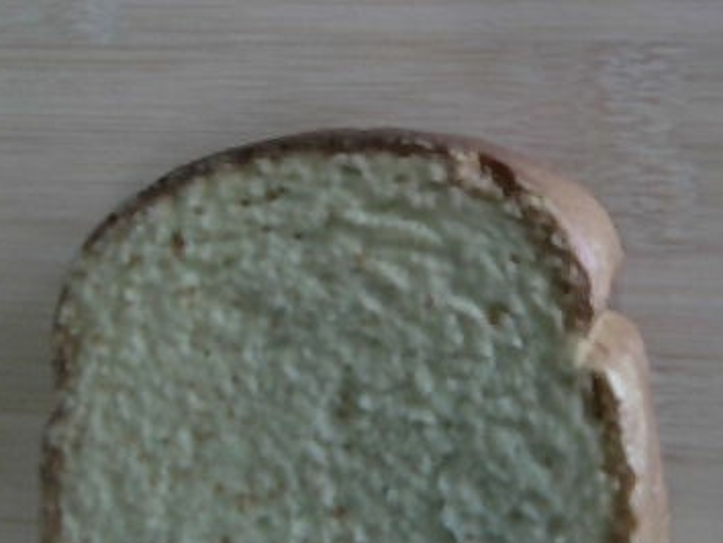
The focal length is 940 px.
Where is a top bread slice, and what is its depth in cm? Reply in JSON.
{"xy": [354, 423], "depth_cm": 14.8}
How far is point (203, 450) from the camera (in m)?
0.152
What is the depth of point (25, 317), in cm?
19.0
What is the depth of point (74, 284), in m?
0.158
